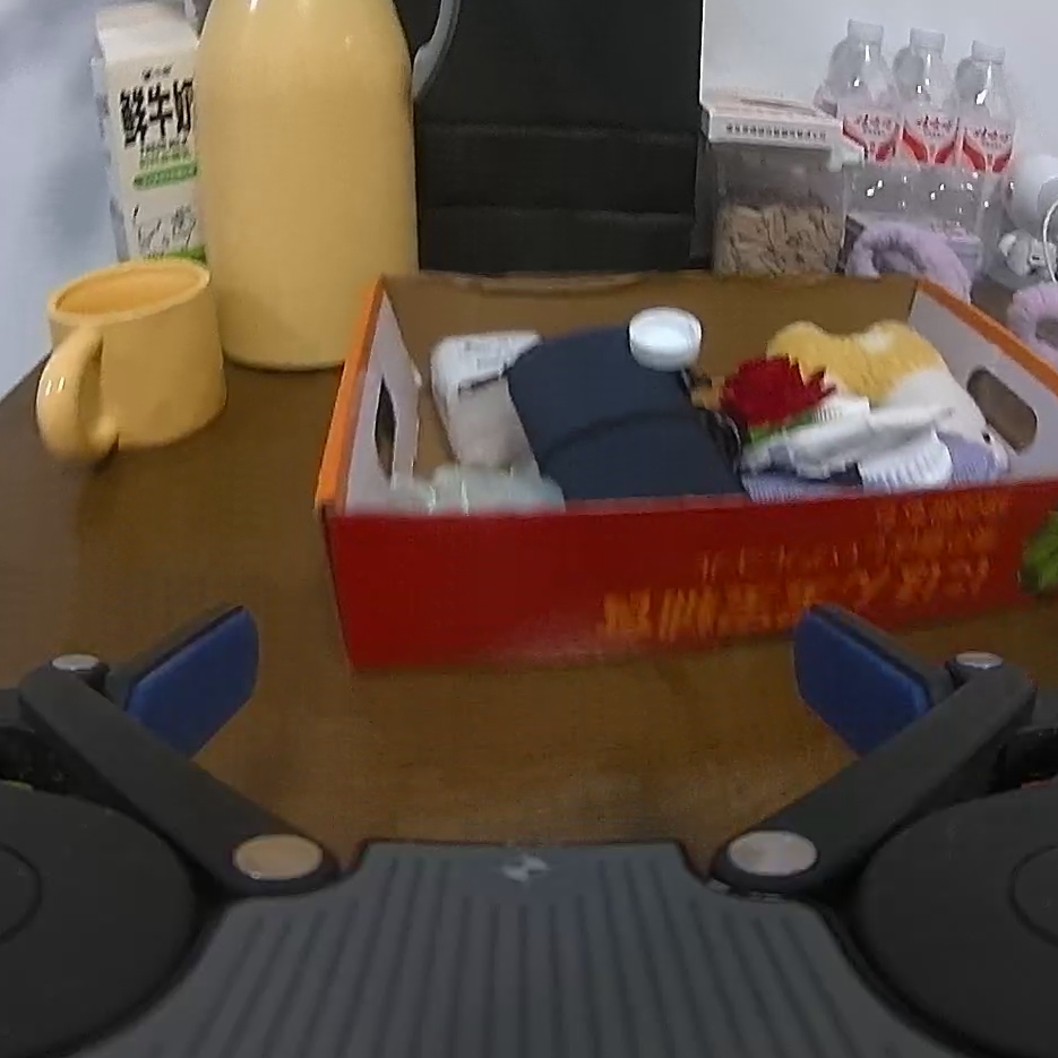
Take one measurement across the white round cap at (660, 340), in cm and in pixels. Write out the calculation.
Real size ≈ 3.0 cm
Edges: (628, 340), (702, 340)
Size in pixels = 702 − 628 = 74 px
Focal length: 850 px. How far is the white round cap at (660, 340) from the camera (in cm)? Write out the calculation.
Depth = focal length × real size / size in pixels = 850 × 3.0 / 74 = 34.5 cm
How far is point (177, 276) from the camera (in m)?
0.456
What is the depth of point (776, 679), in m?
0.278
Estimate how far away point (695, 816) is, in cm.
22.9
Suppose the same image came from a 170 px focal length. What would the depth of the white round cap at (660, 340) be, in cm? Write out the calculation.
Depth = focal length × real size / size in pixels = 170 × 3.0 / 74 = 6.9 cm
